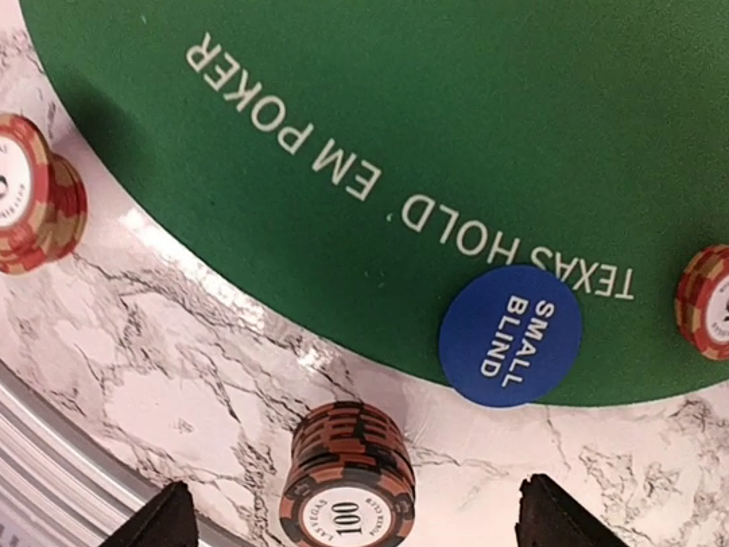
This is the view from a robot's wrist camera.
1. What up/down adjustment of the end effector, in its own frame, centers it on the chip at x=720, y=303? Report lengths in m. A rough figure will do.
Up by 0.02 m
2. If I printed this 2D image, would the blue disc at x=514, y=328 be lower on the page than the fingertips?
No
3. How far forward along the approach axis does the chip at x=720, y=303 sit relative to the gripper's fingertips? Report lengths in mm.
About 48 mm
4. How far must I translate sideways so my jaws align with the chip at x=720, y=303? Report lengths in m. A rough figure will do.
Right by 0.13 m
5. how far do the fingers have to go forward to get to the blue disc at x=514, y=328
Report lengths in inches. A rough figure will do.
About 2 in
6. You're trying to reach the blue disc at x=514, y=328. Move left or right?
Right
